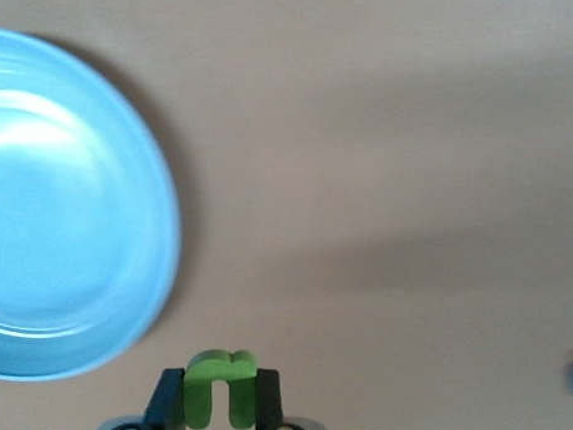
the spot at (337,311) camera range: 29.4 cm
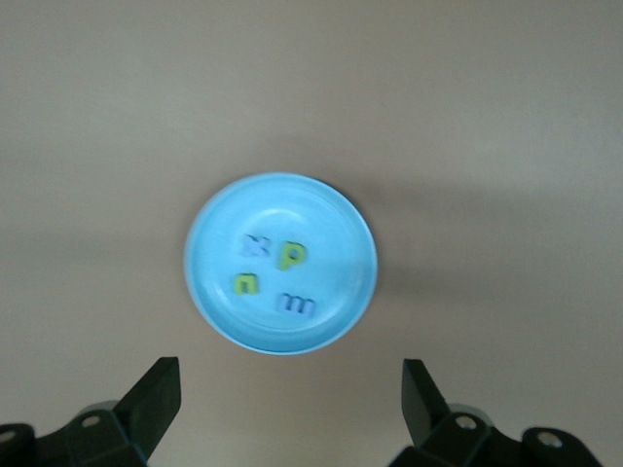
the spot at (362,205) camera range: 41.2 cm
